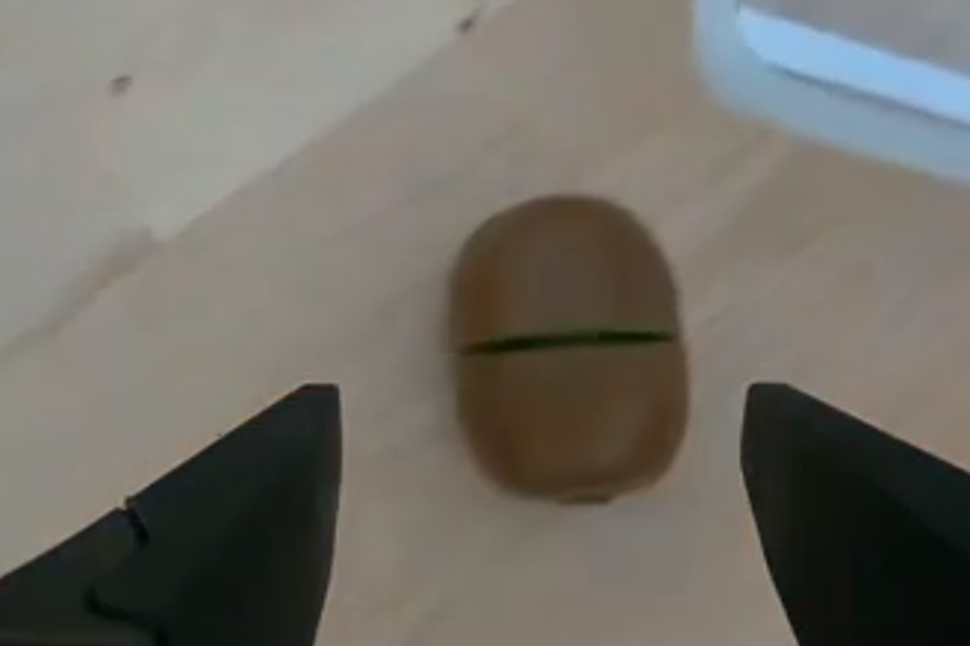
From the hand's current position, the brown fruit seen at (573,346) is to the right.
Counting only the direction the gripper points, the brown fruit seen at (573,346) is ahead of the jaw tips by 76 mm.
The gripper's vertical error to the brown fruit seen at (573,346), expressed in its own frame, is 24 mm down.
